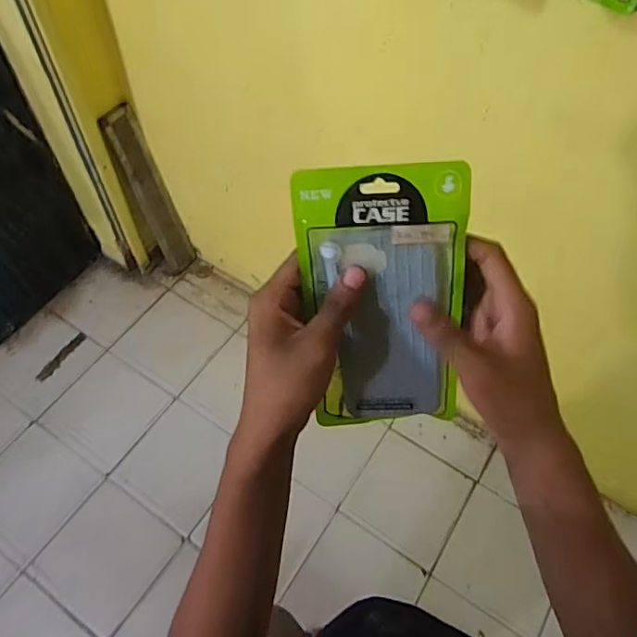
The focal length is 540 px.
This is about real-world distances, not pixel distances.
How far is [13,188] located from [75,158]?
20.2 centimetres

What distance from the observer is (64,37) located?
4.258 feet

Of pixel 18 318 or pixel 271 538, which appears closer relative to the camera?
pixel 271 538

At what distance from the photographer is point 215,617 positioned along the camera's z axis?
387 millimetres

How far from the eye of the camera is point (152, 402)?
5.659ft

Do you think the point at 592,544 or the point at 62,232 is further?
the point at 62,232

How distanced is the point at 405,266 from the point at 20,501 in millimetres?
1636

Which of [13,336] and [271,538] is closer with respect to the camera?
[271,538]

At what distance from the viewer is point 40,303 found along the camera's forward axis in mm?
1881

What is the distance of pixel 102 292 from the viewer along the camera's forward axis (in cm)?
193.9

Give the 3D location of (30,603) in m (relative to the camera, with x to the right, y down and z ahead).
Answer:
(-0.770, 0.761, 1.436)

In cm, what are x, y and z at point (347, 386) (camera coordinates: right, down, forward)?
(2.3, 5.4, 42.8)

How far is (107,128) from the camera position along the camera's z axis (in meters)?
1.526

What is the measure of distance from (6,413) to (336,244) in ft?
5.622

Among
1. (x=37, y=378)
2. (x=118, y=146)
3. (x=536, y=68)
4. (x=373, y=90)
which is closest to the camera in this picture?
(x=536, y=68)

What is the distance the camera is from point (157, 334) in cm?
185.4

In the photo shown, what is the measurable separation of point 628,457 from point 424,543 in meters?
0.625

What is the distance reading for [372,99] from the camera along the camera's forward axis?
1.073 m

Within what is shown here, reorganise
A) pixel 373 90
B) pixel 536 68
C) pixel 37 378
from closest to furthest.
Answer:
pixel 536 68 < pixel 373 90 < pixel 37 378

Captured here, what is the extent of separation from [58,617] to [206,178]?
4.267 ft

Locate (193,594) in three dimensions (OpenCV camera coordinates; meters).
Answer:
(-0.094, 0.208, 0.405)

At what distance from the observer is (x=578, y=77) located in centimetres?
82.7

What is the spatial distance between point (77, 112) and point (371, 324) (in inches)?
52.00
